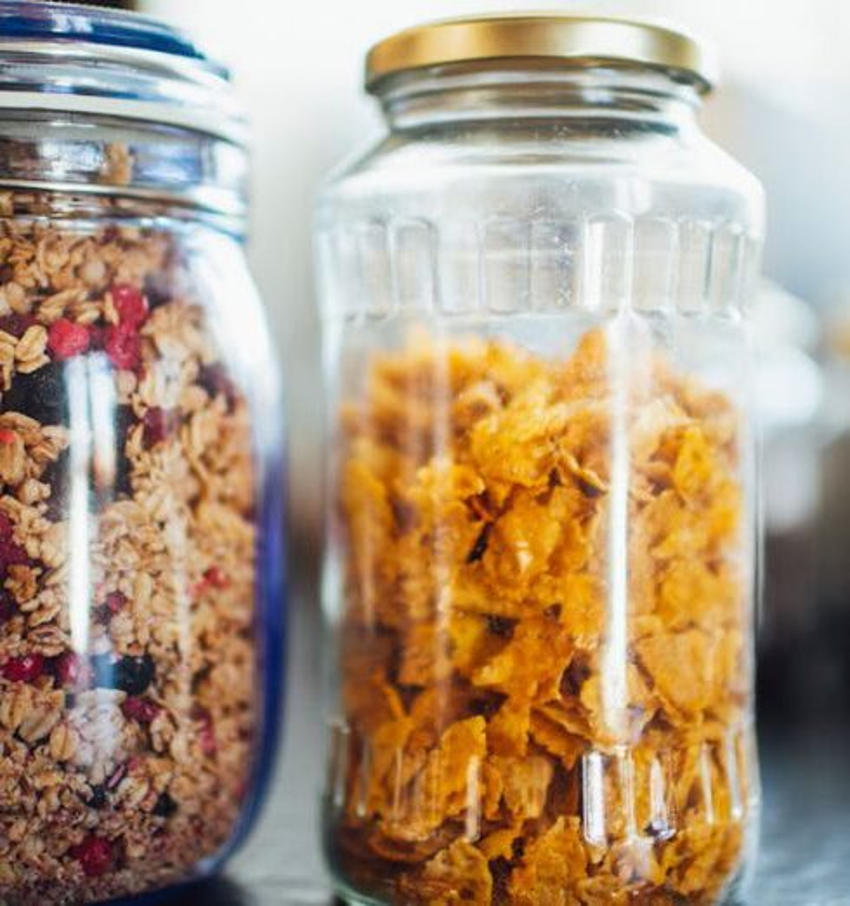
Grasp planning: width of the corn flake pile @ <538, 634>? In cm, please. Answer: 9.3 cm
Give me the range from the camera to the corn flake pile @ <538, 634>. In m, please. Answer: 0.517 m
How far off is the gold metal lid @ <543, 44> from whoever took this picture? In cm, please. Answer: 51.8 cm
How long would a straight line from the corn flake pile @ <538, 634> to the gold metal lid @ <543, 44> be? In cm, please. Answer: 13.5 cm
